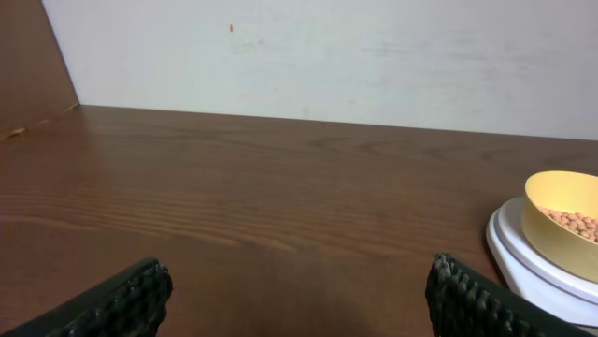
Along the gripper's pointing direction, would the round pale yellow-green bowl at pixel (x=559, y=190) lie beyond a 3.5 in advance?
yes
Along the gripper's pointing direction, would the white scale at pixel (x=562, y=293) lie beyond a 10 in advance?
no
Give me the in-plane correction for aiming the gripper at the white scale.
8.8 in right, then 5.4 in down
How should I move, left or right, to get my gripper in line with the round pale yellow-green bowl?
right
